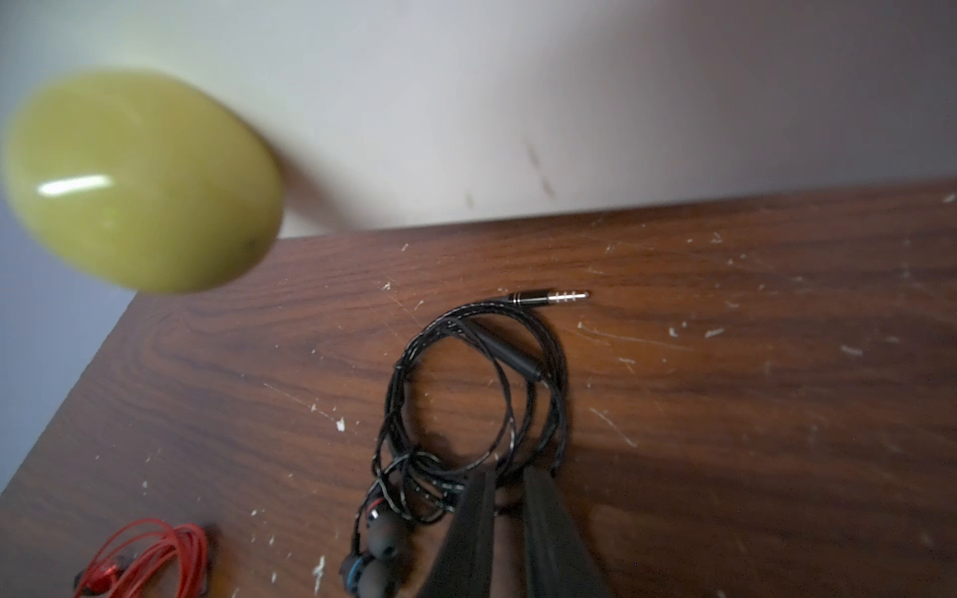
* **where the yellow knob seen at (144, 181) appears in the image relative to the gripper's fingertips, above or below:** above
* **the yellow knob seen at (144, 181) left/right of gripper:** left
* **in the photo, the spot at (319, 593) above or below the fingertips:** below
